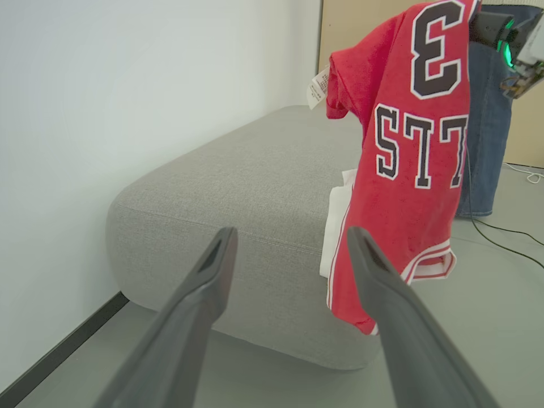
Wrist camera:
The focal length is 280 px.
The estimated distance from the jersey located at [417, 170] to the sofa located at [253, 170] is 35 centimeters.
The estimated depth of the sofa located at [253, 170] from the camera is 55 centimeters.
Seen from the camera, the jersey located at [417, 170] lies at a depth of 24 centimeters.
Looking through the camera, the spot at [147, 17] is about 58 centimeters away.
